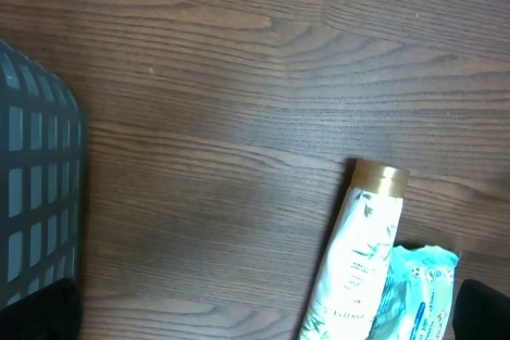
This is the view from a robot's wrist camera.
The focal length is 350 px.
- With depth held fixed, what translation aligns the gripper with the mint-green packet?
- Right 13.8 centimetres / down 20.1 centimetres.
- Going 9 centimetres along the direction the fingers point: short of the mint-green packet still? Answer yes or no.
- Yes.
